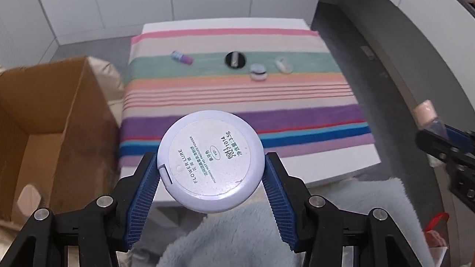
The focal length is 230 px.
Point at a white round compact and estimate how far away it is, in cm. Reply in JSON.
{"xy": [211, 154], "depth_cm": 11.2}
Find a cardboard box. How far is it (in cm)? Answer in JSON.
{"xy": [41, 126], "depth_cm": 44.0}
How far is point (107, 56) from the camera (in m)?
1.268
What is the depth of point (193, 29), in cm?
65.4
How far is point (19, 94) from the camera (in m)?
0.353
